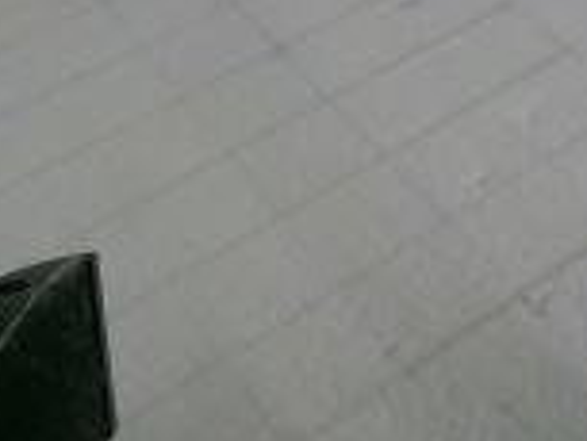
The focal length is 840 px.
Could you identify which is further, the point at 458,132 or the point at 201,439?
the point at 458,132

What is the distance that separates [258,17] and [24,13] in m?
0.056

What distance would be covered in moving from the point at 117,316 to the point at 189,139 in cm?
4.2

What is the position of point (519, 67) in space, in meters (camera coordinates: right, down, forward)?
(0.047, -0.032, 0.173)

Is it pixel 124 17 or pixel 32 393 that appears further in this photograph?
pixel 124 17

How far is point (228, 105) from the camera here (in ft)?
0.578

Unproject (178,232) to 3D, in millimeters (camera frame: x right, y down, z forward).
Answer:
(-21, 2, 157)

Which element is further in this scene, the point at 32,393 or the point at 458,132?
the point at 458,132

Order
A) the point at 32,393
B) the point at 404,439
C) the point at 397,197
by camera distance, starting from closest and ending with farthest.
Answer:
the point at 32,393 < the point at 404,439 < the point at 397,197

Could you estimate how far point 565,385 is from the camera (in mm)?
129

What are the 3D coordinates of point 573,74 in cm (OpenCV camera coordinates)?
(5.8, -3.0, 17.0)

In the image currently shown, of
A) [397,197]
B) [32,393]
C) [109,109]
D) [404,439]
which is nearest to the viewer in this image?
[32,393]

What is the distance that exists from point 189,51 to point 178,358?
0.076 meters

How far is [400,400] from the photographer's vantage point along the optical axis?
0.430ft

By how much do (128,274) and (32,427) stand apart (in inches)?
2.84

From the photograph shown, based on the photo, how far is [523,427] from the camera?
125 millimetres

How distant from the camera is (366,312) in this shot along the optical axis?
0.142 meters

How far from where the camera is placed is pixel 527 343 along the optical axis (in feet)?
0.440

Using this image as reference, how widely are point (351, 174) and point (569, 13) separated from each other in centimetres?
6.5

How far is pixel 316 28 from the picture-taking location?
18.8 centimetres

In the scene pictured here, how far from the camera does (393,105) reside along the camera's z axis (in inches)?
6.72

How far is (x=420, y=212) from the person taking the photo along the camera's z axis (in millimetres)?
153

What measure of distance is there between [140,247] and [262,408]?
4.1 cm
